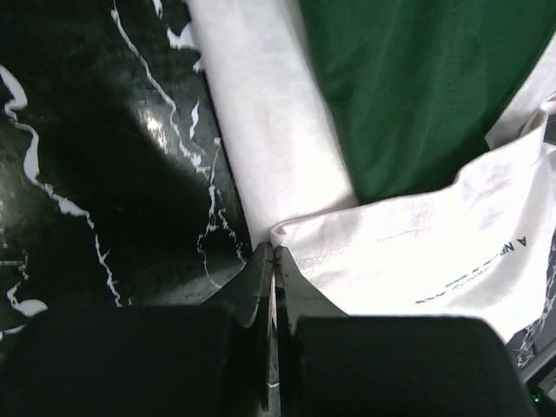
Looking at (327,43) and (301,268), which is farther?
(301,268)

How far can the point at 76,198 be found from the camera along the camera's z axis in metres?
0.108

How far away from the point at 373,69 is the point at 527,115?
0.124 m

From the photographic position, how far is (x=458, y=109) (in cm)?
17.4

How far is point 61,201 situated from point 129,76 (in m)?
0.045

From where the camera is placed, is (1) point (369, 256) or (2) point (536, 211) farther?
(2) point (536, 211)

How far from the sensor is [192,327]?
3.3 cm

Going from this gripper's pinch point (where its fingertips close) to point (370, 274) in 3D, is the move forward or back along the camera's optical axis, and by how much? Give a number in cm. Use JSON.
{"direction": "forward", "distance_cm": 2.3}

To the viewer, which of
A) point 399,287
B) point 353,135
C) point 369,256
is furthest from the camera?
point 399,287

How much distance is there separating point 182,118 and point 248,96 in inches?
0.97

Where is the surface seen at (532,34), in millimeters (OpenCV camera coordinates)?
(135, -94, 179)

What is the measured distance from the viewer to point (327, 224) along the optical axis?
15.2 cm

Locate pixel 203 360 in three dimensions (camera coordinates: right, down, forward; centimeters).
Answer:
(-0.7, 1.4, 3.2)

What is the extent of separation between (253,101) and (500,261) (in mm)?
200

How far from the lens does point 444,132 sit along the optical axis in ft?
0.576

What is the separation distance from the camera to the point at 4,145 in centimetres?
9.5

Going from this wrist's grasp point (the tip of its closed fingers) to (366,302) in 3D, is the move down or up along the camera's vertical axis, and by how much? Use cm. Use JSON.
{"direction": "down", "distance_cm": 2.9}

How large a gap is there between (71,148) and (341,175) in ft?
0.344

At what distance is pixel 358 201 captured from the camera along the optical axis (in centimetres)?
16.4

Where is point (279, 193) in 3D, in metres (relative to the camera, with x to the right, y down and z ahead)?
(0.000, -0.008, 0.140)

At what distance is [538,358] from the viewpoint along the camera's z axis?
46.8cm

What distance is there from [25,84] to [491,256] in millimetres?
252

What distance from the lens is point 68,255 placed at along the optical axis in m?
0.113

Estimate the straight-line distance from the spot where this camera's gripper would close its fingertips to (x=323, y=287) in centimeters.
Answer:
2.9

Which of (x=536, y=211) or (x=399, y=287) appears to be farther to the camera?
(x=536, y=211)

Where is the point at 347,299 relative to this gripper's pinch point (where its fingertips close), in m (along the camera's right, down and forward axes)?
(0.036, 0.025, 0.021)

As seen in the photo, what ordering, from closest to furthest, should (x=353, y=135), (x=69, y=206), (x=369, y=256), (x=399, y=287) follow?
(x=69, y=206), (x=353, y=135), (x=369, y=256), (x=399, y=287)
